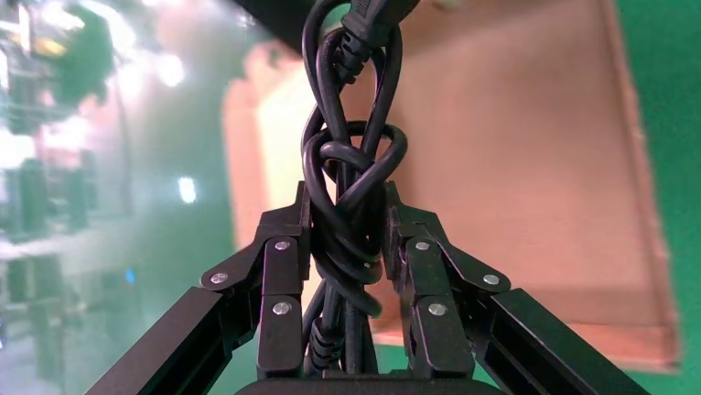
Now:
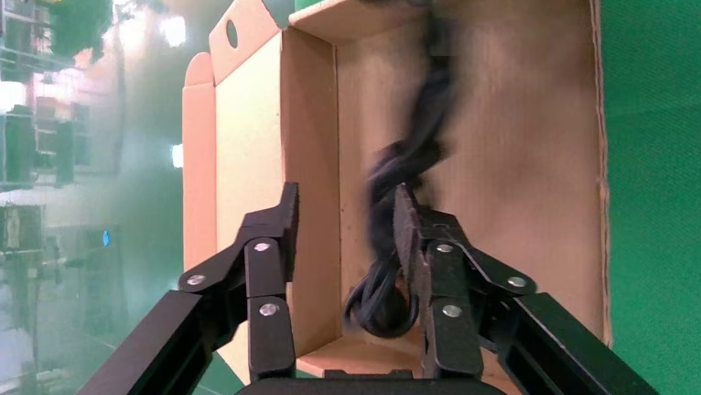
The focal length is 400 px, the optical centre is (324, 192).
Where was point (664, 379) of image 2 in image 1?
out of view
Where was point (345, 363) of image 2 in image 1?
hidden
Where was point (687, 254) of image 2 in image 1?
out of view
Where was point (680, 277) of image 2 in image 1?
out of view
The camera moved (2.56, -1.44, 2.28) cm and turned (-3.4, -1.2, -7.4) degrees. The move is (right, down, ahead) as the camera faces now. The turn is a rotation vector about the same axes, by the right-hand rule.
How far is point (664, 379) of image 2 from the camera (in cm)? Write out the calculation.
Same point in image 1: out of view, so can't triangulate
Estimated depth: about 18.7 cm
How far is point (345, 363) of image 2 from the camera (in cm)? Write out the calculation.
Same point in image 1: hidden, so can't triangulate
Estimated depth: about 25.7 cm
